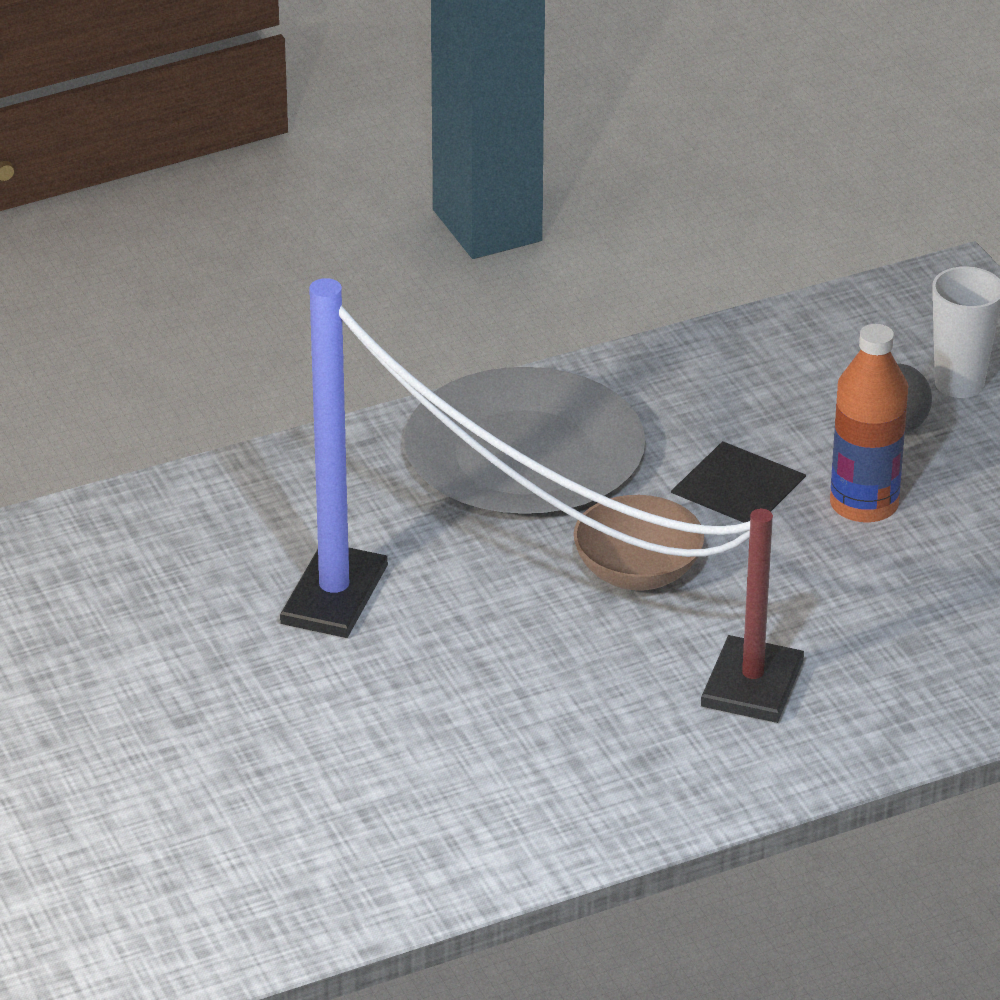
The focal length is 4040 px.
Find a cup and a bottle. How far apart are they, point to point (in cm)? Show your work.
Cup: pixel (964, 328), depth ≈ 378.4 cm
Bottle: pixel (869, 431), depth ≈ 363.0 cm
Gap in the image plane ≈ 14.3 cm
Depth gap = 378.4 - 363.0 = 15.4 cm
Straight-line distance = √(gap in the image plane² + depth gap²) = √(14.3² + 15.4²) = 21.0 cm
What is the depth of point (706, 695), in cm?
348.4
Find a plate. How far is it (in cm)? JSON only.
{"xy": [536, 426], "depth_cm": 380.1}
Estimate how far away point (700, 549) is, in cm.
344.4
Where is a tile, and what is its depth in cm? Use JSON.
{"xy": [737, 482], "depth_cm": 373.7}
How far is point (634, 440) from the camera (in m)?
3.762
